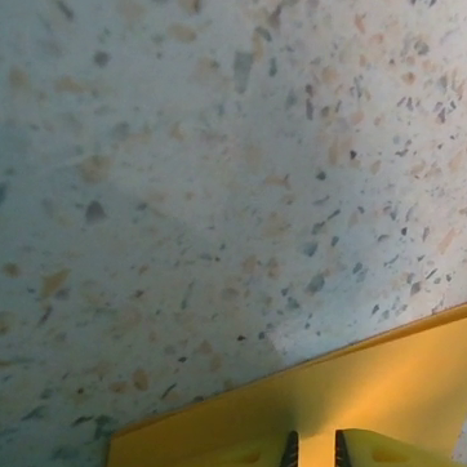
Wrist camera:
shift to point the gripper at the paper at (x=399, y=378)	0.7 inches to the right; 0.0 inches up
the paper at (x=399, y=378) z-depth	4.3 inches
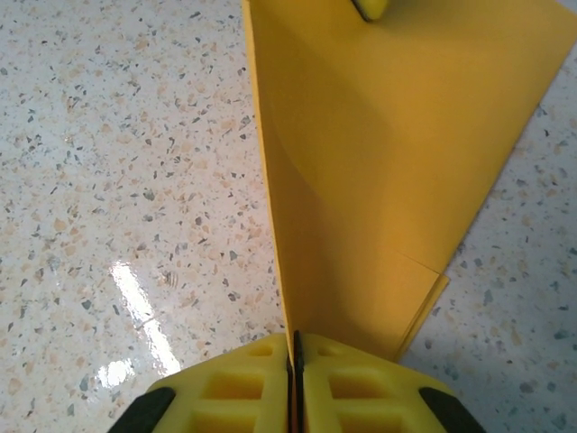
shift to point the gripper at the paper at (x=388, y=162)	1.1 inches to the right; 1.6 inches up
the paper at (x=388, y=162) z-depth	4.3 inches
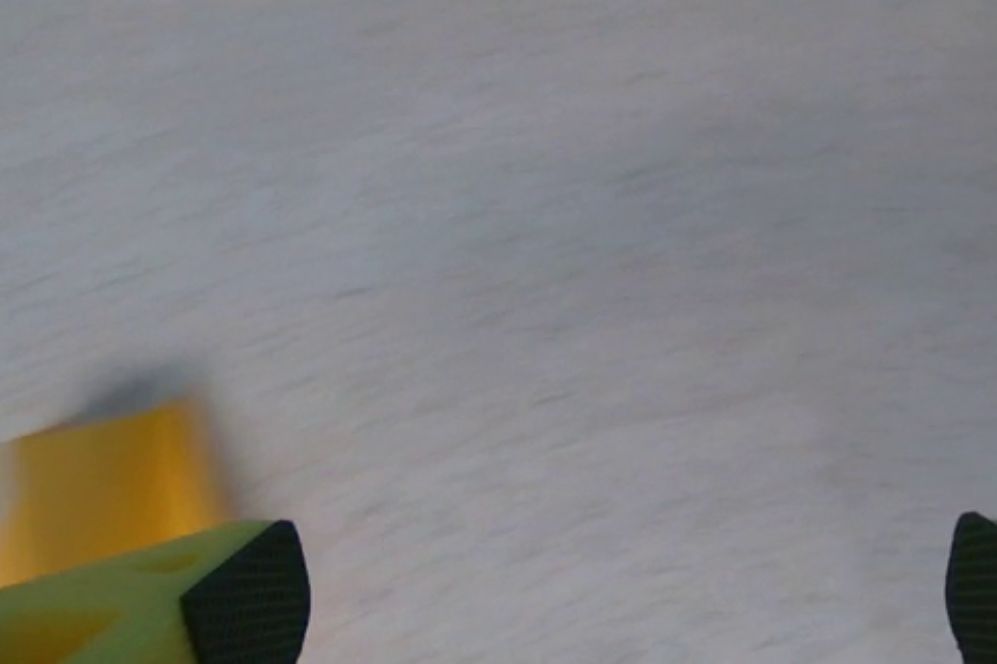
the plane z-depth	11.8 inches
